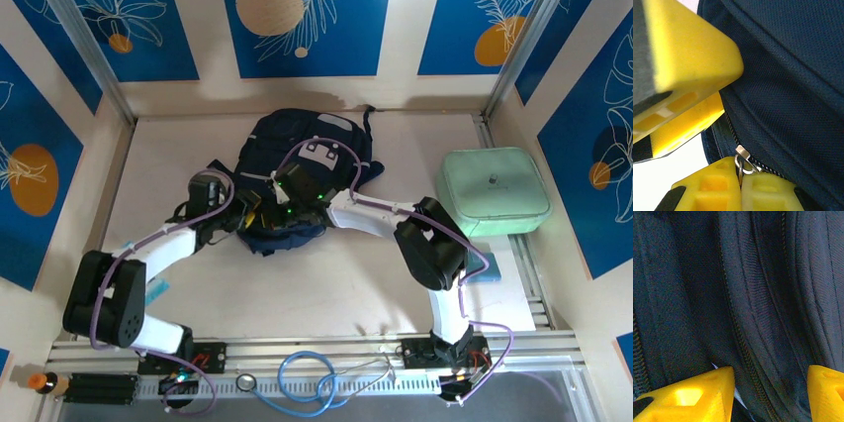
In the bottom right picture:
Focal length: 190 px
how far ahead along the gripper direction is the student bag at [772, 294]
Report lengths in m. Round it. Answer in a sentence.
The forward distance from the fingertips along the tool axis to the student bag at [772, 294] is 0.01 metres.

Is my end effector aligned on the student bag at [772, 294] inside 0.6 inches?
No.

